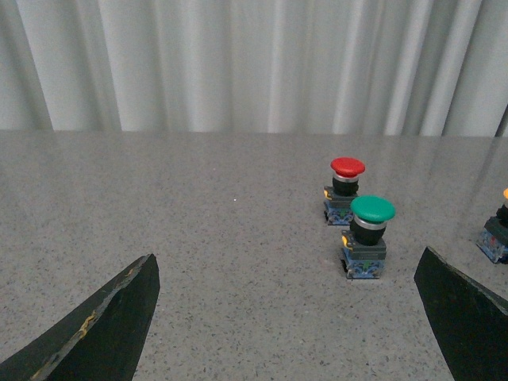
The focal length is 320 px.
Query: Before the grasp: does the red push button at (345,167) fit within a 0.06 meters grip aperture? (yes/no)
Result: Yes.
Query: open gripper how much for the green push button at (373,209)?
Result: 0.037 meters.
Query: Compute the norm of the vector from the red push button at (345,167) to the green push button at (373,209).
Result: 0.088 meters.
